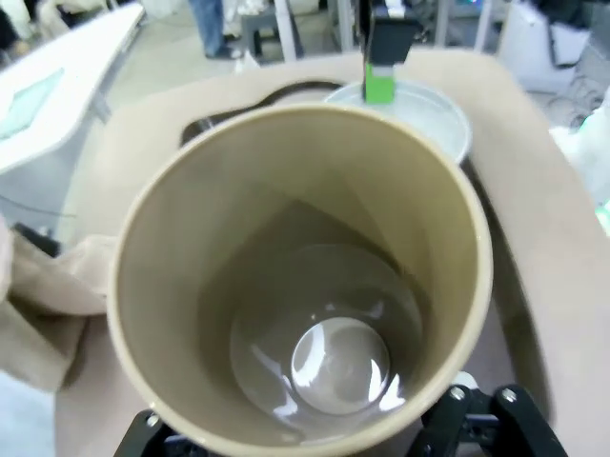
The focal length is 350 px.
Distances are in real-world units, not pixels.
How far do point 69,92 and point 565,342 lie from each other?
2.801 ft

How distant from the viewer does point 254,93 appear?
0.423 m

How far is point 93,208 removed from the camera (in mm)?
356

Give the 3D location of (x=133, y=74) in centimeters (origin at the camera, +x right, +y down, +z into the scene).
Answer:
(-120.1, -111.7, 205.5)

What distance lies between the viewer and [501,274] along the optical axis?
0.840ft

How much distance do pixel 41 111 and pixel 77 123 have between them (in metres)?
0.154

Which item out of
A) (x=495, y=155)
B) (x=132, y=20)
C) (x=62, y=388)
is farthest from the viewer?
(x=132, y=20)

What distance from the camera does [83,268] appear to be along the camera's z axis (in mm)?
317

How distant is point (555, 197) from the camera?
0.994ft

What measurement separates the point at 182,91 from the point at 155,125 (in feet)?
0.232

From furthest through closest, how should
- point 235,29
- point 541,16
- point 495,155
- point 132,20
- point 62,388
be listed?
1. point 235,29
2. point 541,16
3. point 132,20
4. point 495,155
5. point 62,388

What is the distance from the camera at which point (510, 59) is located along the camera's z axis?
1.600 meters

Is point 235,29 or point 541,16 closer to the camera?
point 541,16

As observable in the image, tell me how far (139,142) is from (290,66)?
0.757ft

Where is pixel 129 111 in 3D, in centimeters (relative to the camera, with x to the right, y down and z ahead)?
(-25.6, -17.8, 44.0)

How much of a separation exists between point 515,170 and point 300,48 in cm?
181.6

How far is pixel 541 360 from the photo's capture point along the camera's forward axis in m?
0.207

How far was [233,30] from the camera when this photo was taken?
2.109 meters

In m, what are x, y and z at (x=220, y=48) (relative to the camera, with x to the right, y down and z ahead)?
(-0.539, -1.188, 1.958)

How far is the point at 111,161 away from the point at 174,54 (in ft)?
7.165

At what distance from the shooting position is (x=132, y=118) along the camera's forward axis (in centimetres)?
43.0

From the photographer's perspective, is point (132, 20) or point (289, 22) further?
point (289, 22)

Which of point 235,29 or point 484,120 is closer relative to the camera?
point 484,120
